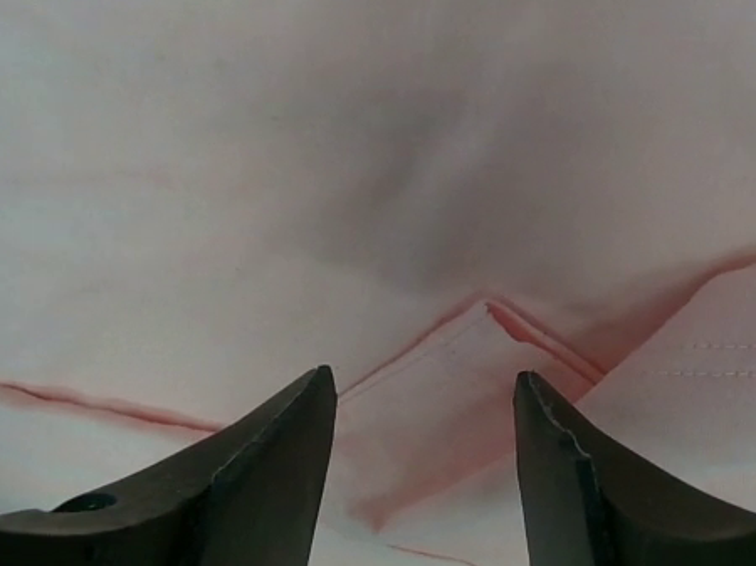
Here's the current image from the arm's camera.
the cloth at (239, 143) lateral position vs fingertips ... Left: 1.8 inches.
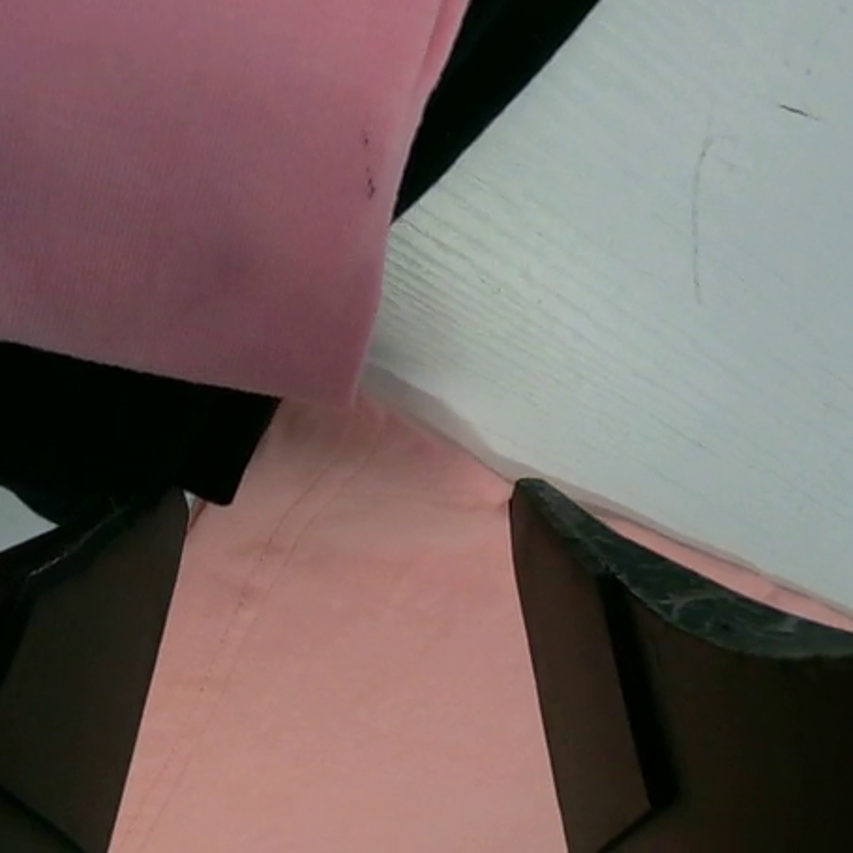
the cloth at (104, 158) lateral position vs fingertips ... Left: 1.1 inches.
